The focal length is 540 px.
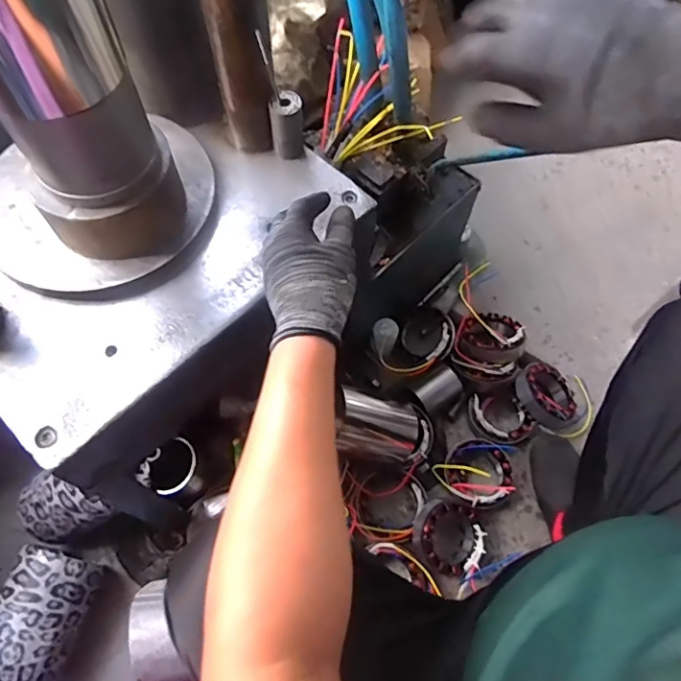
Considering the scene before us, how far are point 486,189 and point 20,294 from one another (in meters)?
0.913

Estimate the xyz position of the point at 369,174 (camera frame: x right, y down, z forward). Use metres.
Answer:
(0.042, -0.241, 0.777)

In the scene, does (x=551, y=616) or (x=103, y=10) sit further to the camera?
(x=103, y=10)

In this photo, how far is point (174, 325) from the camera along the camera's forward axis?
572 millimetres

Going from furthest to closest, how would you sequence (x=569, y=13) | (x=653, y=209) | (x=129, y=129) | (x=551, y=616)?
1. (x=653, y=209)
2. (x=129, y=129)
3. (x=551, y=616)
4. (x=569, y=13)

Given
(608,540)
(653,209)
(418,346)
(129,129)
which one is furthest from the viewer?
(653,209)

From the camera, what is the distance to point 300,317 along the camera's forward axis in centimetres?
45.1

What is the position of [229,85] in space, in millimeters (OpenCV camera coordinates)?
(-126, -289, 608)

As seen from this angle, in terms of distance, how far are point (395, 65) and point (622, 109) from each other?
0.440 metres

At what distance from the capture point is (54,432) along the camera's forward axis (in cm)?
52.1

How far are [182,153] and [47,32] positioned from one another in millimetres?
245

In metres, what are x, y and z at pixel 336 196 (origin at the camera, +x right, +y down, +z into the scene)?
(-0.005, -0.176, 0.653)

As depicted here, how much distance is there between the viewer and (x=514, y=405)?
96.9 cm

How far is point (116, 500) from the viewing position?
62.6cm

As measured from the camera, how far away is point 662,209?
1.268 m

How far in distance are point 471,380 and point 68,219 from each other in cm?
68.9

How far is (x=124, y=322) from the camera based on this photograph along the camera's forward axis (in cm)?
57.5

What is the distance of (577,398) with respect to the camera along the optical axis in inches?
39.74

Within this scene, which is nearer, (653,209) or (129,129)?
(129,129)

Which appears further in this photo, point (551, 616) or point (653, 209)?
point (653, 209)

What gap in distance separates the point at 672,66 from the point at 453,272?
2.704 ft

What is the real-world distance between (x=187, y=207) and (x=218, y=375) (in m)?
0.394

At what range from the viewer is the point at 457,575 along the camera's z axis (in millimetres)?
832
